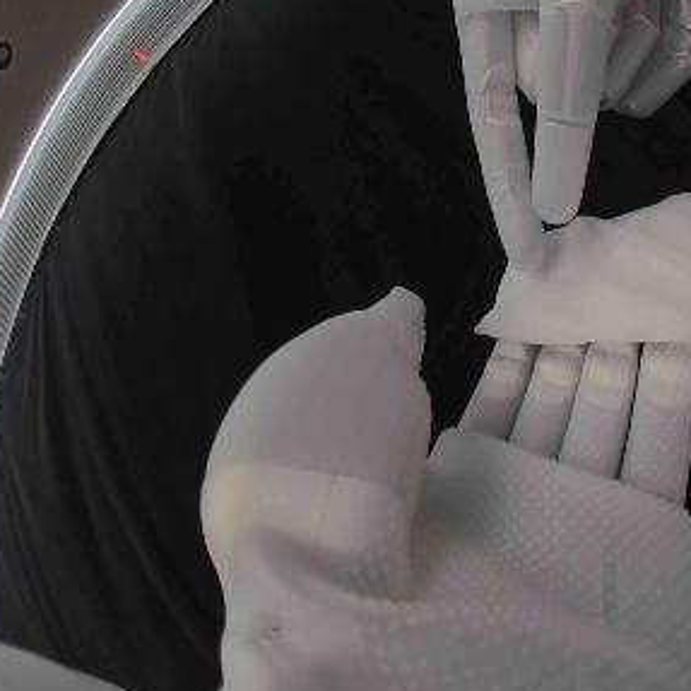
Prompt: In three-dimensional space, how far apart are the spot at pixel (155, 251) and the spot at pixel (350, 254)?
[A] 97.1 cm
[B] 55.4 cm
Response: [B] 55.4 cm

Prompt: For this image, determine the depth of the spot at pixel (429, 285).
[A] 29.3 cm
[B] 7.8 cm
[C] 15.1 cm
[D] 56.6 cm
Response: [D] 56.6 cm

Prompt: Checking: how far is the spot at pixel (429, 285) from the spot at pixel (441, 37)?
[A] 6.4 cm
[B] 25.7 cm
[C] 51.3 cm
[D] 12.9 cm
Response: [C] 51.3 cm

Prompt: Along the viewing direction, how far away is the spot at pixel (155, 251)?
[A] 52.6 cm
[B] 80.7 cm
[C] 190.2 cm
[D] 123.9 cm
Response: [B] 80.7 cm

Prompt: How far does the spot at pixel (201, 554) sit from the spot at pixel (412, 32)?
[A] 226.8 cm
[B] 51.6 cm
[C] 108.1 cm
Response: [C] 108.1 cm

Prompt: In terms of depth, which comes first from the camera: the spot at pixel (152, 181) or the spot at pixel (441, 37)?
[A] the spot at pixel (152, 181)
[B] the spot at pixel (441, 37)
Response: [B] the spot at pixel (441, 37)

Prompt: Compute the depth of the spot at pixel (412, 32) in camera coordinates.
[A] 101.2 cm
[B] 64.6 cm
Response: [B] 64.6 cm

